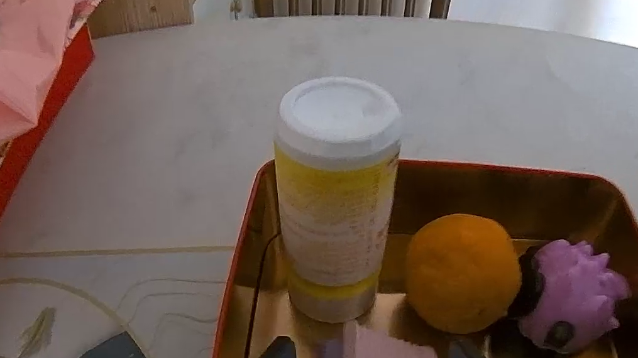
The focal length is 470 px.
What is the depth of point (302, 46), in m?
0.414
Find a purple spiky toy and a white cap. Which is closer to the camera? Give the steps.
Purple spiky toy: pixel (567, 296), depth ~ 18.8 cm
White cap: pixel (330, 117), depth ~ 15.0 cm
Depths: 15.0 < 18.8
Closer: white cap
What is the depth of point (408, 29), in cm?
44.8
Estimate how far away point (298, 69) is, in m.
0.385
